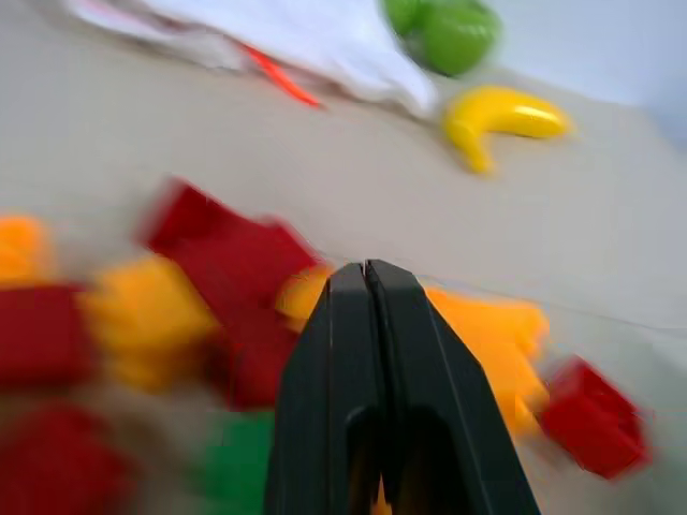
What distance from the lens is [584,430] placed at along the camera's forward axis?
164mm

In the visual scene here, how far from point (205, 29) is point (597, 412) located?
0.311m

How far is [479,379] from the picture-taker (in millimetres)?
63

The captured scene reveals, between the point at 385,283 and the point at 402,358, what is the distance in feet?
0.060

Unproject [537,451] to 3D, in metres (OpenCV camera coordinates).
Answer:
(0.083, 0.080, 0.174)

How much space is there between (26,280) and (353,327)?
126 millimetres

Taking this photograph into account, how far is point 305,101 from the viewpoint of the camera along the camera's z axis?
12.47 inches

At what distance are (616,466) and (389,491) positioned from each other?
14.7cm

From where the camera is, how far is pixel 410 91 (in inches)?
13.35

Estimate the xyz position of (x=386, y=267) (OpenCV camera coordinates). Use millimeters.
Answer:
(10, 2, 86)

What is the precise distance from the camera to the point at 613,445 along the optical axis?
0.526 ft

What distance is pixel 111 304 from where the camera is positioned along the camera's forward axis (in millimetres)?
134

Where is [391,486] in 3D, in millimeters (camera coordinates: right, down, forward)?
(8, 35, 64)

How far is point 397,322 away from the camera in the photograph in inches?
2.69

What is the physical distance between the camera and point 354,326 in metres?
0.068

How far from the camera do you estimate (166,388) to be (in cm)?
14.4
